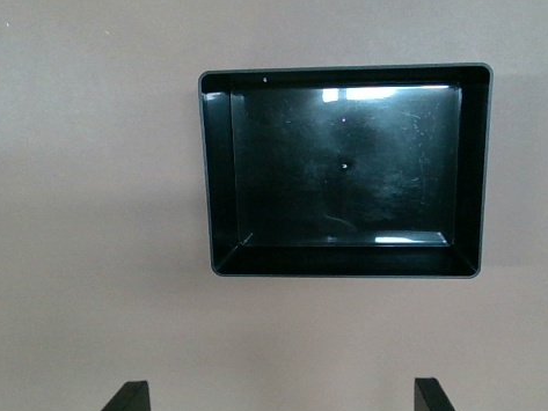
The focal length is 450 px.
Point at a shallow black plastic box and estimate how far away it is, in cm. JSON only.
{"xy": [346, 171], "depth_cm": 61.2}
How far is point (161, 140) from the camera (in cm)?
62.4
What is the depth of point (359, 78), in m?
0.55
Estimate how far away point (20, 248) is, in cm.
68.1
